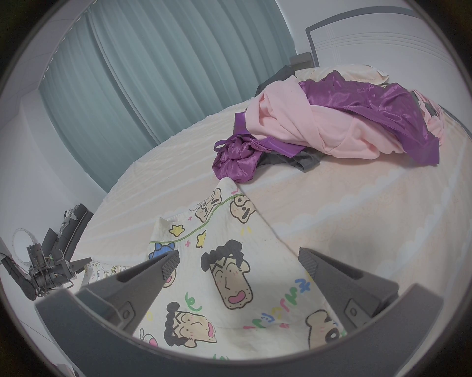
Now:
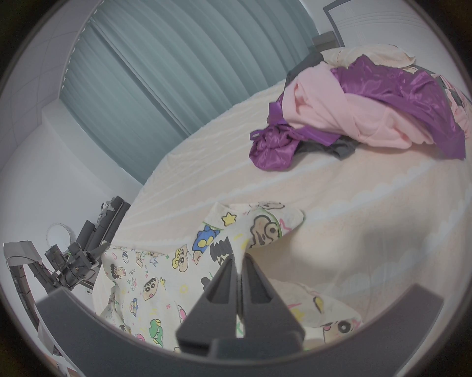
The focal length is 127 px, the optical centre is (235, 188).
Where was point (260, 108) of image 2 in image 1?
[231, 121]
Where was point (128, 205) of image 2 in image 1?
[91, 214]
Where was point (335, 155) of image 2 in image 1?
[299, 168]
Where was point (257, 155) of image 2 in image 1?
[220, 166]
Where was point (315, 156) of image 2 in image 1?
[279, 168]
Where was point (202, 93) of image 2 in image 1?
[177, 102]
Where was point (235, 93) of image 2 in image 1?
[209, 104]
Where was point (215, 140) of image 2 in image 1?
[182, 149]
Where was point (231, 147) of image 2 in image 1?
[196, 158]
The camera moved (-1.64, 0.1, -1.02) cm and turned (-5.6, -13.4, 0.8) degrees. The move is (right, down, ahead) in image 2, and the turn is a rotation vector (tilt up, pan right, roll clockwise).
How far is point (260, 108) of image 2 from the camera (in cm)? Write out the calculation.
Match in image 1: (231, 121)
Lens distortion: too large to triangulate
Depth by eye ≈ 46.1 cm
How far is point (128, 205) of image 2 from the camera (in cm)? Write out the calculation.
Match in image 1: (91, 214)
Lens distortion: too large to triangulate
Depth by eye ≈ 179.8 cm
